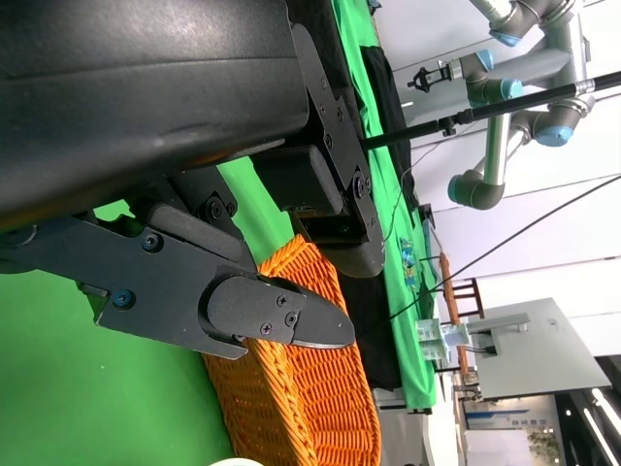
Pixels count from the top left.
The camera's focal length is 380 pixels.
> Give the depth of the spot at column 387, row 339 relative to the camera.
35.8 inches
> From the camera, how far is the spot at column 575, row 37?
52.1 inches
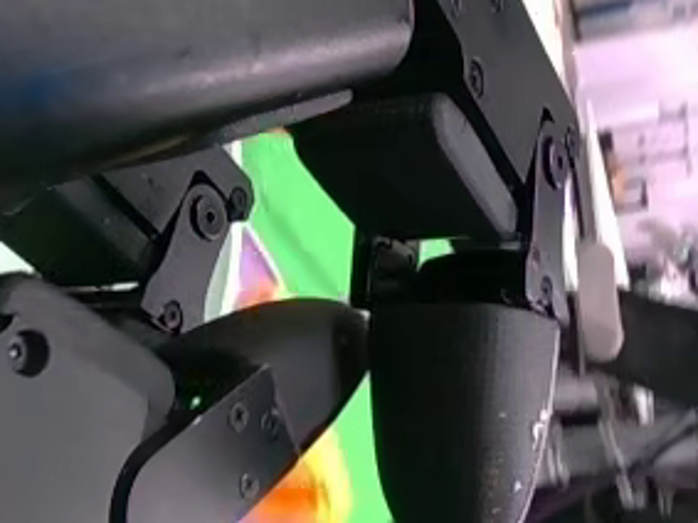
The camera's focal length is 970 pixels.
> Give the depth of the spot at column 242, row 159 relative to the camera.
19.3 inches
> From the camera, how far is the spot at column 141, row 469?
3.8 inches
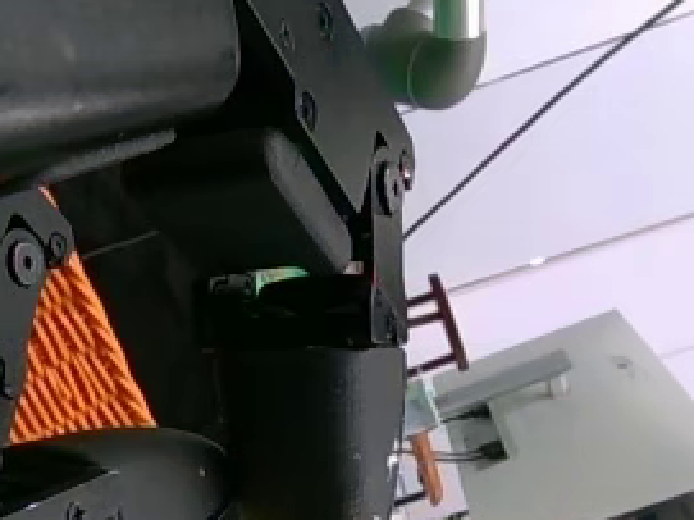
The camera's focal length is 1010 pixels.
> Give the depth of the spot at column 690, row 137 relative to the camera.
81.9 inches
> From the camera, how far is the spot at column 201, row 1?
4.1 inches
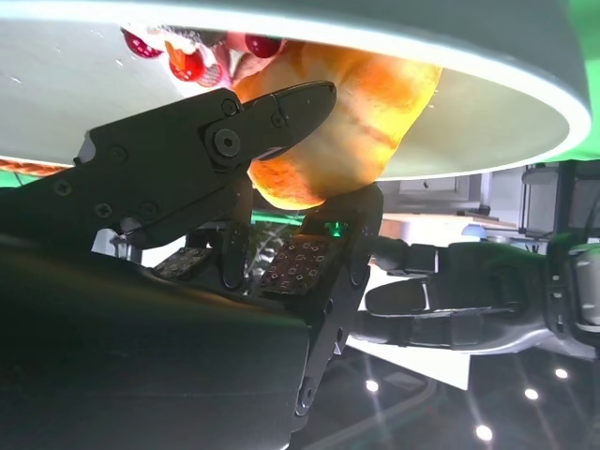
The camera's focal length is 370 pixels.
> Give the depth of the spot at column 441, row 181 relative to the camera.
80.4 inches
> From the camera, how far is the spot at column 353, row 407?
159.6 inches
